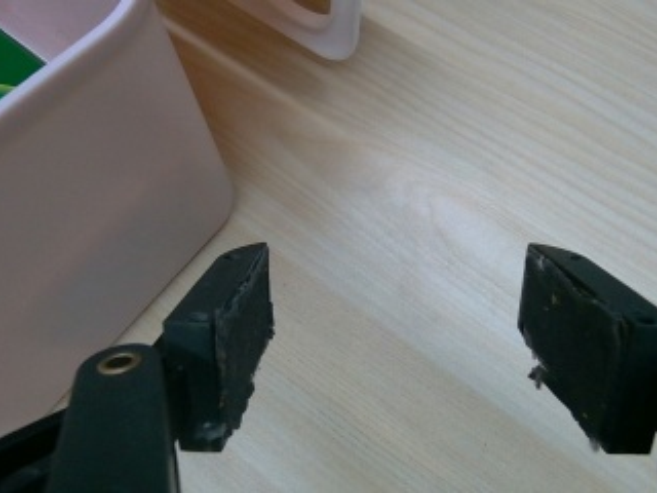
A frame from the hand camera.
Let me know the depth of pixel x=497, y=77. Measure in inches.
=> 9.9in
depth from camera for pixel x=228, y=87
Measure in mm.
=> 254mm
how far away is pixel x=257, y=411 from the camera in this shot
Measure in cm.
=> 19.5cm
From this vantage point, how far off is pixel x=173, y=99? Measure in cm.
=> 14.2cm
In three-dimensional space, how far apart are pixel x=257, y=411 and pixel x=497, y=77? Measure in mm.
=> 221mm
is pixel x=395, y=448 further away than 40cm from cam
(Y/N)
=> N
